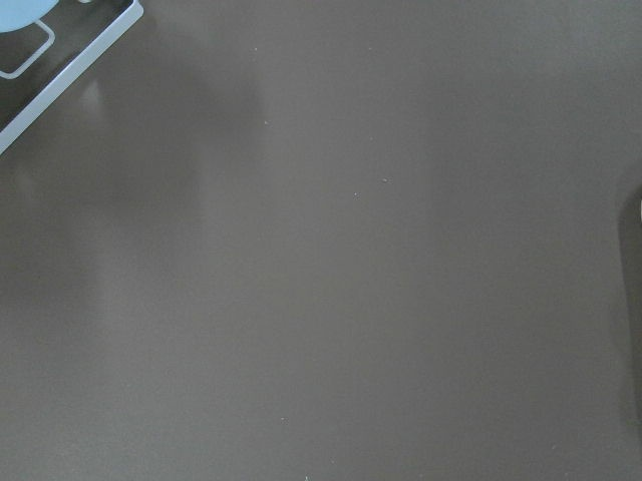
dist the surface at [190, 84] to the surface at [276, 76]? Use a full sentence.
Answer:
The distance of the surface at [190, 84] from the surface at [276, 76] is about 5.9 cm.
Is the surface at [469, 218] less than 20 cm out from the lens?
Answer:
No
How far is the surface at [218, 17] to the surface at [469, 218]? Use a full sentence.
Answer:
A straight line from the surface at [218, 17] to the surface at [469, 218] would be 22.0 cm long.
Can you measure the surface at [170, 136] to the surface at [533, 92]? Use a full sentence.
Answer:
Between the surface at [170, 136] and the surface at [533, 92], the distance is 24.9 cm.
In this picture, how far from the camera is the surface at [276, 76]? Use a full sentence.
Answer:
From where the picture was taken, the surface at [276, 76] is about 31.8 cm away.
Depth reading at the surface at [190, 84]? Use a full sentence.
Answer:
Looking through the camera, the surface at [190, 84] is about 31.8 cm away.
